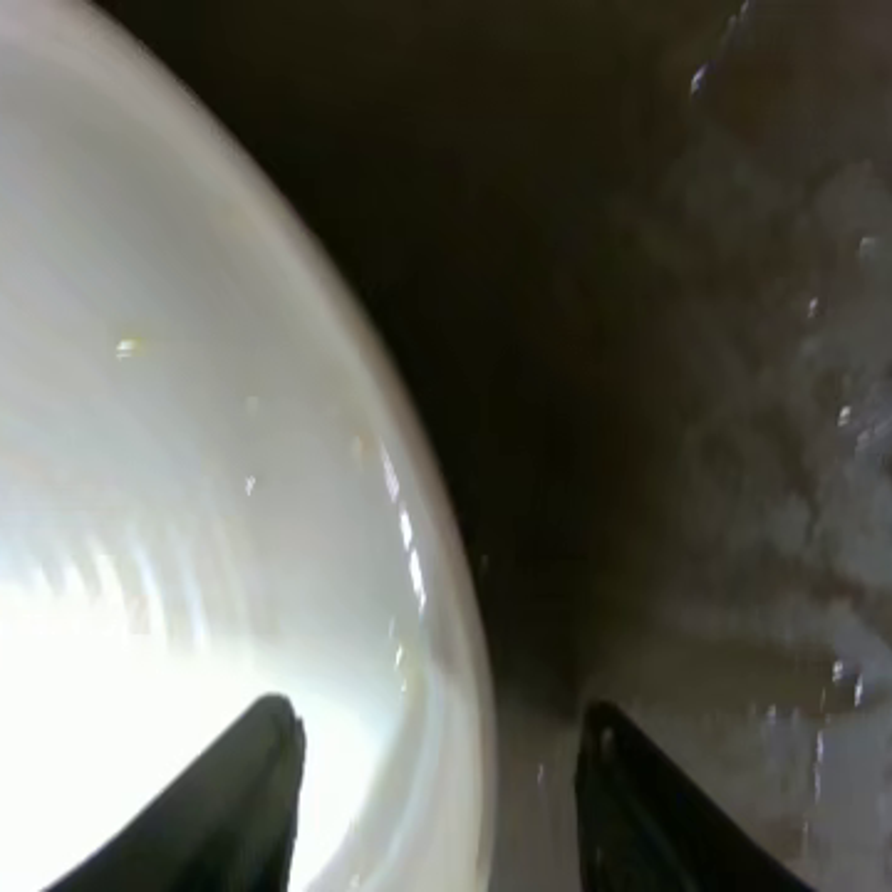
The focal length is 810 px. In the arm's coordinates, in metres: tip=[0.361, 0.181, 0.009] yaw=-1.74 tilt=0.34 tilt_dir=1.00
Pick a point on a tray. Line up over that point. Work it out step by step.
Tray: at (885, 372)
Where the gripper would land: (453, 692)
Error right in the image ≈ 0.044 m
Error up in the image ≈ 0.044 m
Image right, in the arm's axes = (cos(yaw), sin(yaw)) = (cos(-1.74), sin(-1.74)) = (-0.168, -0.986)
Image up, in the arm's axes = (-sin(yaw), cos(yaw)) = (0.986, -0.168)
Move = error right * image right + error up * image up = 0.044 * (-0.168, -0.986) + 0.044 * (0.986, -0.168) = (0.036, -0.051) m
Goal = tip + move = (0.361, 0.181) + (0.036, -0.051) = (0.397, 0.130) m
Distance to move = sqrt(0.036^2 + (-0.051)^2) = 0.062 m
Lined up before moving (within 0.02 m)? 0.062 >= 0.02, so no
